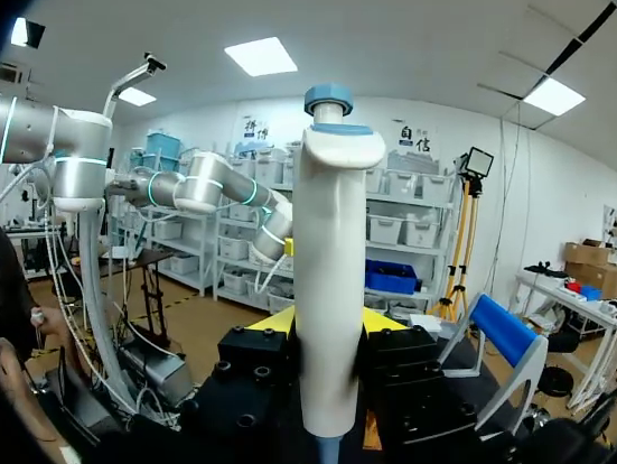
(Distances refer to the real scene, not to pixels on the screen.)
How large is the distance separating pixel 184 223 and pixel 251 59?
246.0 centimetres

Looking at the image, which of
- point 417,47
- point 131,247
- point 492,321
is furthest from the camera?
point 417,47

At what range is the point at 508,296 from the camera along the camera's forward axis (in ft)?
6.793

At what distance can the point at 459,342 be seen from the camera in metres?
0.674

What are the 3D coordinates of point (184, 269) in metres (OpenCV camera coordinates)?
(-1.675, 0.510, 2.836)

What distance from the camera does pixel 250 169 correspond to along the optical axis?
2.371m

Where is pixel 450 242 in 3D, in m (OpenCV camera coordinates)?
(1.235, 0.104, 1.795)

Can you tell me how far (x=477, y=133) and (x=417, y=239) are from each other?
162.8 cm

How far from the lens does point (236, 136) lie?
9.772 feet

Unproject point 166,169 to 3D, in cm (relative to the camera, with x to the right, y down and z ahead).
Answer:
(-220.4, -91.7, 306.5)

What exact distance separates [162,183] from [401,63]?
2.180 m

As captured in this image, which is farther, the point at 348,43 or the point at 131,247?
the point at 348,43

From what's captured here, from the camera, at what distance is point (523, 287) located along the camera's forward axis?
193.8 cm

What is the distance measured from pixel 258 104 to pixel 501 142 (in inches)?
127.10

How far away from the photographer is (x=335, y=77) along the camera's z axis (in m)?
2.182

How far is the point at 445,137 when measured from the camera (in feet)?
7.272

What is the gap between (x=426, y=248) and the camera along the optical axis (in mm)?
1856

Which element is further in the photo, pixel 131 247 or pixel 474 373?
pixel 131 247

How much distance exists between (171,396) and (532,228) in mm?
3725

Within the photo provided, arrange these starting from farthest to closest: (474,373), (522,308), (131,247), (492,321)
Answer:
(522,308), (131,247), (474,373), (492,321)

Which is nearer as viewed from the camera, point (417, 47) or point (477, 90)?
point (417, 47)

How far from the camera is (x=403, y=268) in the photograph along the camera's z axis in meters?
2.313

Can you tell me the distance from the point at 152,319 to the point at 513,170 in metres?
4.247
